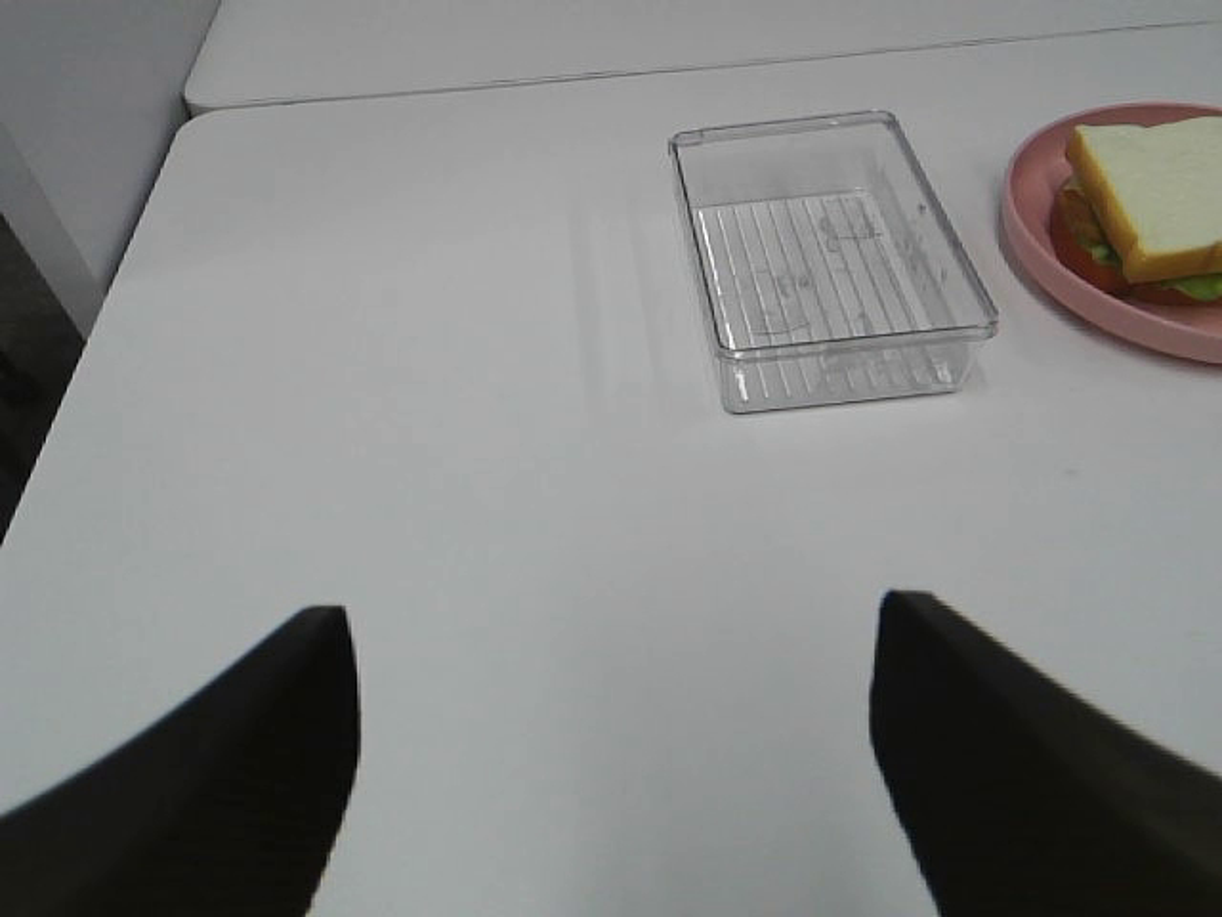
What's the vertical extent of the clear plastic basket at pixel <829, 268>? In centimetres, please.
4.7 cm
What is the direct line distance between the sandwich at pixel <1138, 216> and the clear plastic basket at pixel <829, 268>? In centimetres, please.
15.4 cm
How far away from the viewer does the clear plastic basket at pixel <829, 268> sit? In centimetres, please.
54.4 cm
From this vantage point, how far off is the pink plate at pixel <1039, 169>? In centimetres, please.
57.4 cm
